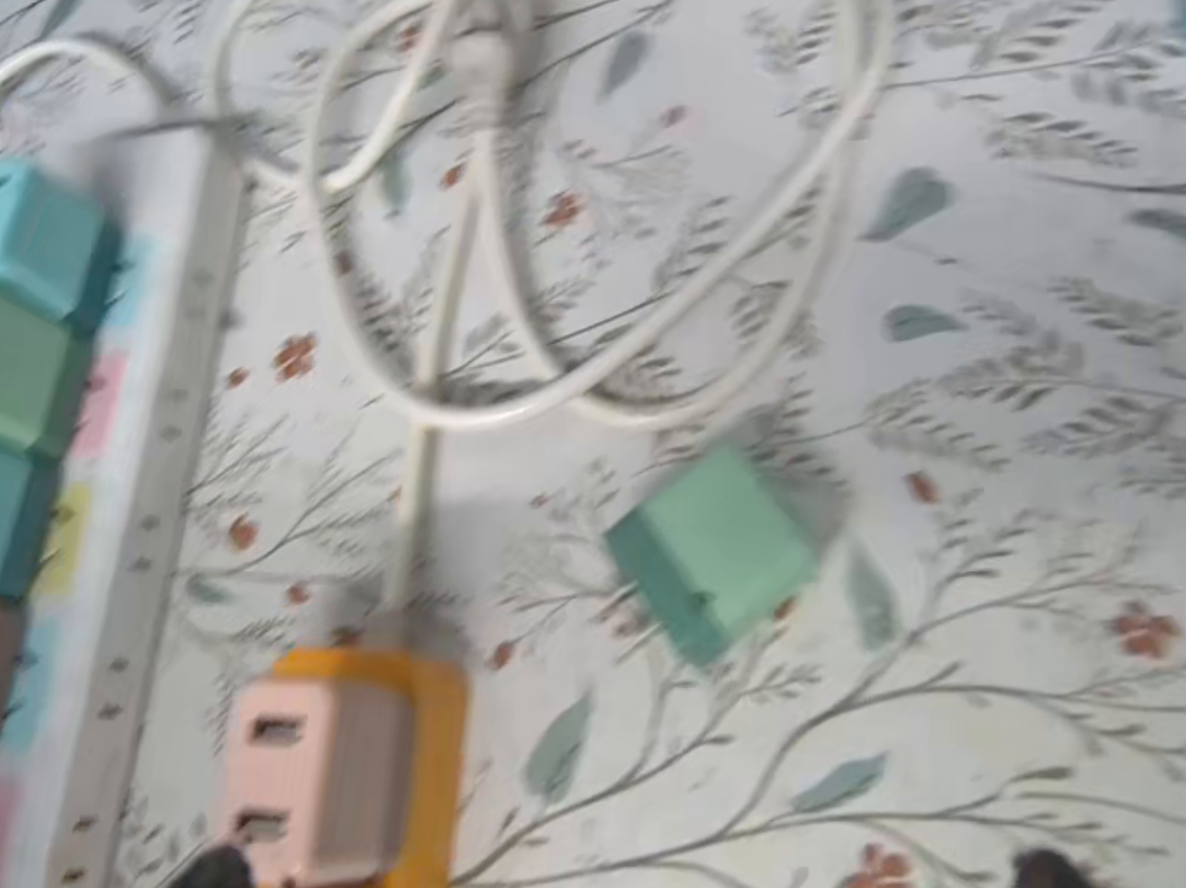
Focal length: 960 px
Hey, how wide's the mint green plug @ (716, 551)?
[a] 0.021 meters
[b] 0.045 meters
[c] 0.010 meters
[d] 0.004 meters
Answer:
b
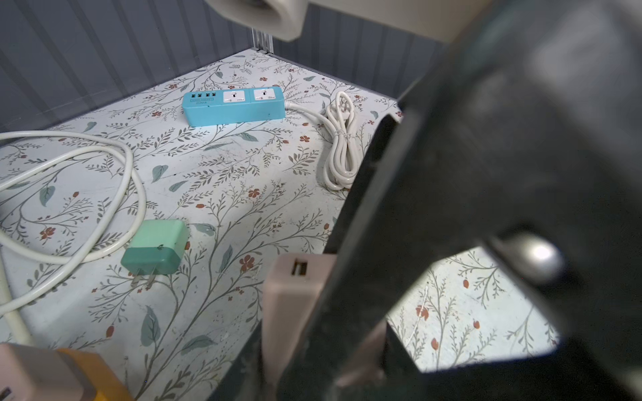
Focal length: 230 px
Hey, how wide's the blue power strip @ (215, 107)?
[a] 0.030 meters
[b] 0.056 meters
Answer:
b
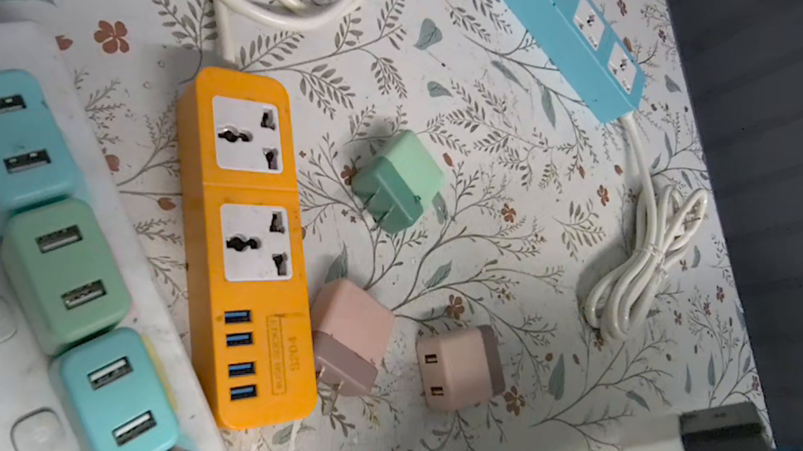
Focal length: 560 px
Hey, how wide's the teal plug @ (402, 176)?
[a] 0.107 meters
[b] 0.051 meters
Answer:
b
